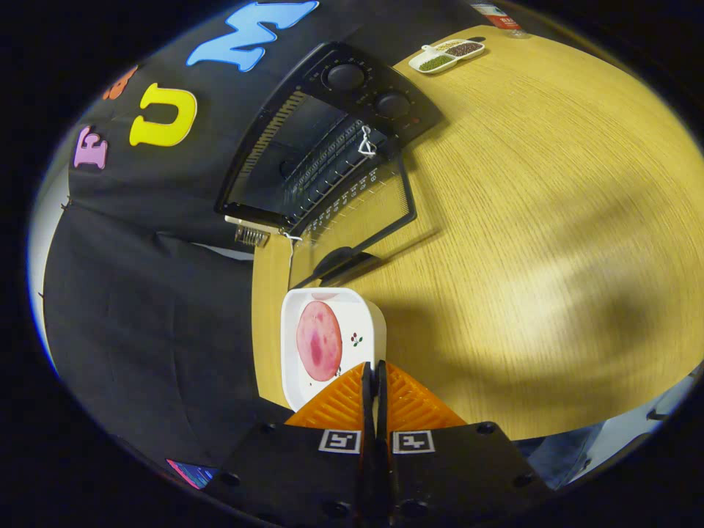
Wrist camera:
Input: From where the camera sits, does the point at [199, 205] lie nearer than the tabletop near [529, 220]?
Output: no
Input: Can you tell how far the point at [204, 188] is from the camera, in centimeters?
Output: about 76.9 cm
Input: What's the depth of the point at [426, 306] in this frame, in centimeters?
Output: about 22.1 cm
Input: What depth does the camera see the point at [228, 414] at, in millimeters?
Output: about 595 mm
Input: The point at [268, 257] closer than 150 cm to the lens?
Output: yes
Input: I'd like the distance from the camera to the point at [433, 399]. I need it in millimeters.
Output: about 91 mm
